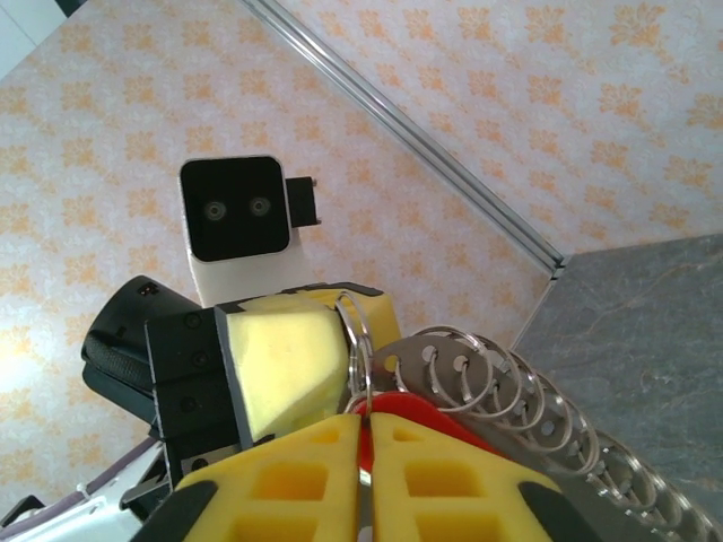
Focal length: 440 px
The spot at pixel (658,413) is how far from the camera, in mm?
465

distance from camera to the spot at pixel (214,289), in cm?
18.2

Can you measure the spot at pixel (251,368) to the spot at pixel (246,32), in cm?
82.3

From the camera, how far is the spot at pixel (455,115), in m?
0.726

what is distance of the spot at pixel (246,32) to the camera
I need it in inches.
30.8

